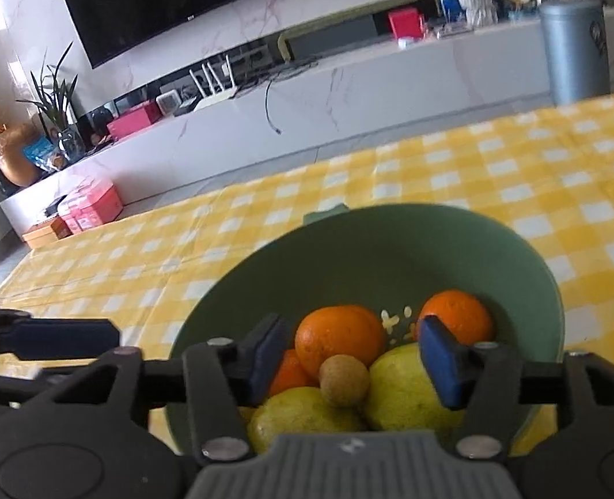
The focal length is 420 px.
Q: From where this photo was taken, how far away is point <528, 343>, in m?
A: About 0.194 meters
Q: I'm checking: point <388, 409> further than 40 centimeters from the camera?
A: No
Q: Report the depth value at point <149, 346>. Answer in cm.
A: About 37.2 centimeters
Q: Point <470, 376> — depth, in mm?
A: About 89 millimeters
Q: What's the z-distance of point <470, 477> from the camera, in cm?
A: About 4.8 centimeters
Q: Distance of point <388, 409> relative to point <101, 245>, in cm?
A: About 56.7 centimeters
